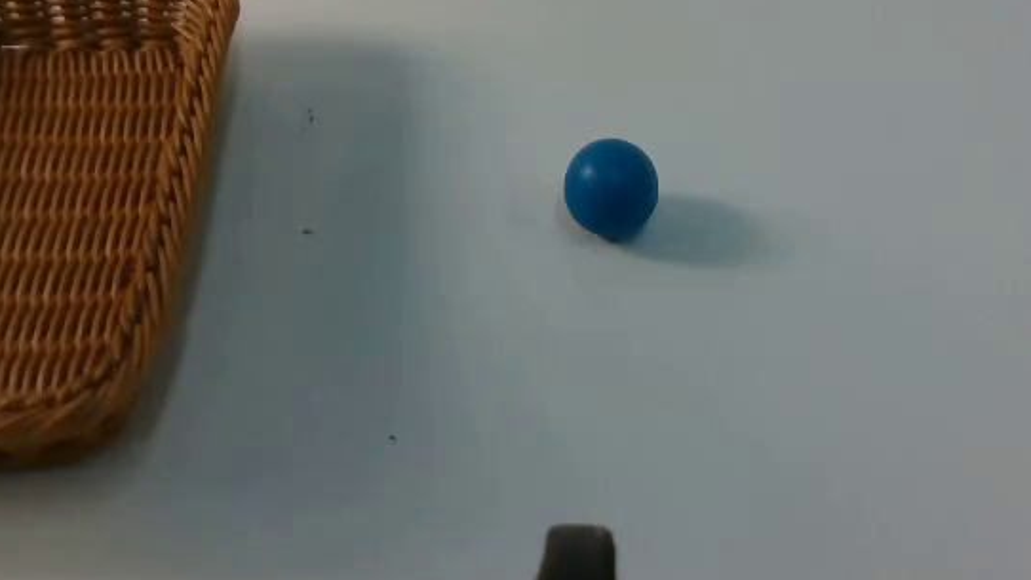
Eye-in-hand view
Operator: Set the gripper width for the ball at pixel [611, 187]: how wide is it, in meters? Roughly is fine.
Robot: About 0.04 meters.
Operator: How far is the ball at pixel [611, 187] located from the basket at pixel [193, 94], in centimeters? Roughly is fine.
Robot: About 19 centimeters.
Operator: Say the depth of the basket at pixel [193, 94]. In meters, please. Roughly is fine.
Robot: About 0.52 meters.
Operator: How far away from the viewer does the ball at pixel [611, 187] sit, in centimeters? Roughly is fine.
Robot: About 50 centimeters.
